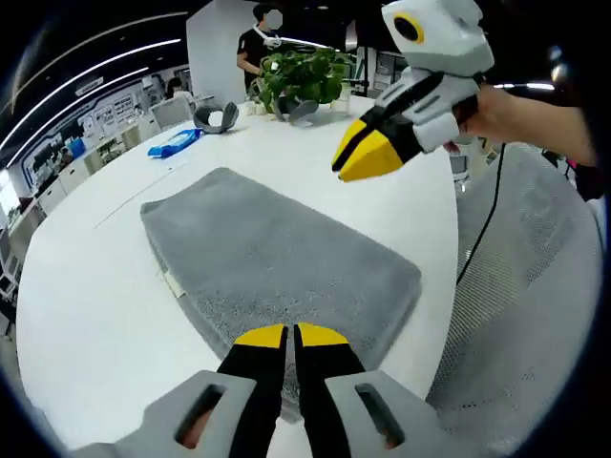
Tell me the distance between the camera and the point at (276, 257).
20.8 centimeters.
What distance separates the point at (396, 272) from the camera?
18.4 centimeters.
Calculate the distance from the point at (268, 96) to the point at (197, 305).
71.9 centimeters.
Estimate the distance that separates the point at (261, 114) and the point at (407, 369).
92.3 centimeters.
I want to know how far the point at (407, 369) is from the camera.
12.6 centimeters.
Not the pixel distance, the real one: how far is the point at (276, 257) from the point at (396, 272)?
12.5 centimeters.
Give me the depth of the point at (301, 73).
53.8 centimeters.
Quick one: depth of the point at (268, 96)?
61.3 centimeters.
